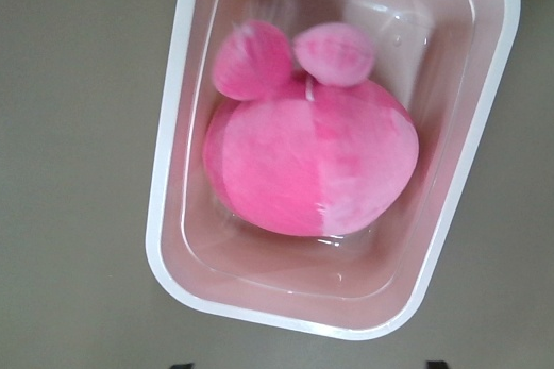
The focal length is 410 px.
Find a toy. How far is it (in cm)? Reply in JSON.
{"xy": [309, 151], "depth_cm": 29.0}
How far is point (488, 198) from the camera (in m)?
0.482
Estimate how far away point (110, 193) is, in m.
0.454
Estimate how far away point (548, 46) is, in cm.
43.5
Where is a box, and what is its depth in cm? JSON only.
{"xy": [439, 22], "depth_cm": 39.9}
